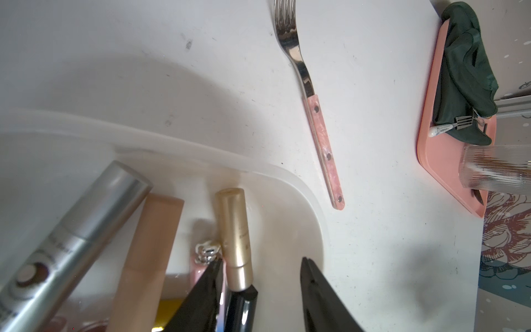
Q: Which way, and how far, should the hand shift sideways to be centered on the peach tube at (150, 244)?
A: left 5.9 centimeters
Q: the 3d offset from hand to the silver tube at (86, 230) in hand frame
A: left 8.3 centimeters, up 2.1 centimeters, forward 0.3 centimeters
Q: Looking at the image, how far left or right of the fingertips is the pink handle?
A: right 5.7 centimeters
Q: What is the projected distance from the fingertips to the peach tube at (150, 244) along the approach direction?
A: 0.7 centimeters
